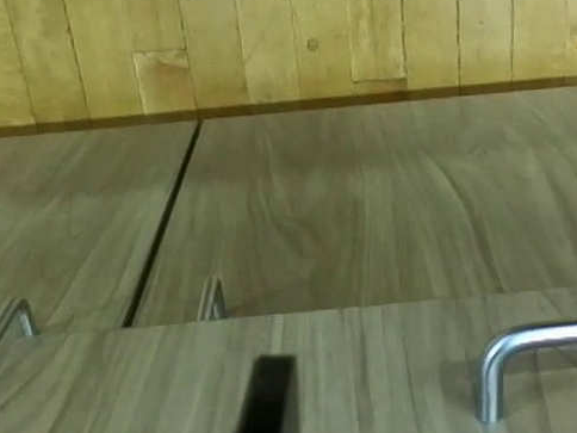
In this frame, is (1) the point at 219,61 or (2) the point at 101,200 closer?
(2) the point at 101,200

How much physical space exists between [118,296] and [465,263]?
223 millimetres

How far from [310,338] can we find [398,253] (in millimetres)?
169

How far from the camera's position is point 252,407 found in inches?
5.33

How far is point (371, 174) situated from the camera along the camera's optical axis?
0.71m

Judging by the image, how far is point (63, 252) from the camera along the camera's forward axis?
635 millimetres

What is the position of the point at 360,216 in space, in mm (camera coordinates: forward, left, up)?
(639, -53, 0)

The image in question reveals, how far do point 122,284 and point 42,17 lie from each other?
0.48 m

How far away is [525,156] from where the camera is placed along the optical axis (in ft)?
2.40

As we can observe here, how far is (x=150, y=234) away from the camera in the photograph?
64.8cm

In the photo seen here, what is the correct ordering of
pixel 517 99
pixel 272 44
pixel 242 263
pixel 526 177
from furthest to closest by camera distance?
pixel 272 44 > pixel 517 99 > pixel 526 177 > pixel 242 263

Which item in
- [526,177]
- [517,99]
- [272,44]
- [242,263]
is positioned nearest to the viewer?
[242,263]

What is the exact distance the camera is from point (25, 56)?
979mm

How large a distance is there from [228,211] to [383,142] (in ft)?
0.59

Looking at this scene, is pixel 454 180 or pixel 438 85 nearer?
pixel 454 180

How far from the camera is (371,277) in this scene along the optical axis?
1.828ft

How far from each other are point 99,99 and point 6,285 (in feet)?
1.45

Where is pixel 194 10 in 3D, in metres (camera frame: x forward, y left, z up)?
(0.960, 0.097, 0.216)

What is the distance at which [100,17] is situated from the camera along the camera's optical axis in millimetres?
963

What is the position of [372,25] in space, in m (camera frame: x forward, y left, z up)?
(0.966, -0.092, 0.206)

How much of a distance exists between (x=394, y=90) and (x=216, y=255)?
453mm

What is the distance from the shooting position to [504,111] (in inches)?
33.04
